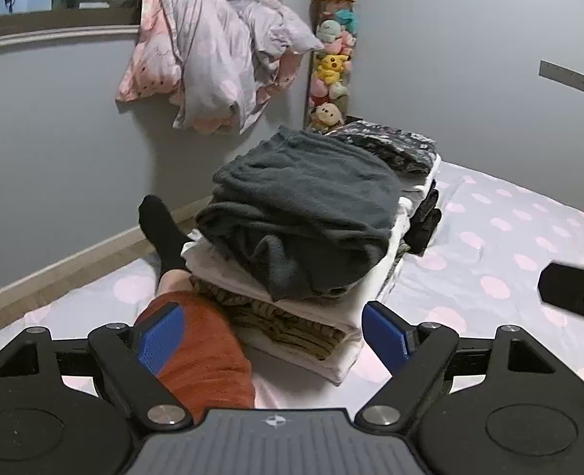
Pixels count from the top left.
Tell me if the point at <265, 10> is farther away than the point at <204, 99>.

yes

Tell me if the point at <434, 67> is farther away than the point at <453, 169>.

yes

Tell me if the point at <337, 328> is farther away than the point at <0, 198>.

no

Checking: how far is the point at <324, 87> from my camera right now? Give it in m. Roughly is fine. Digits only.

2.3

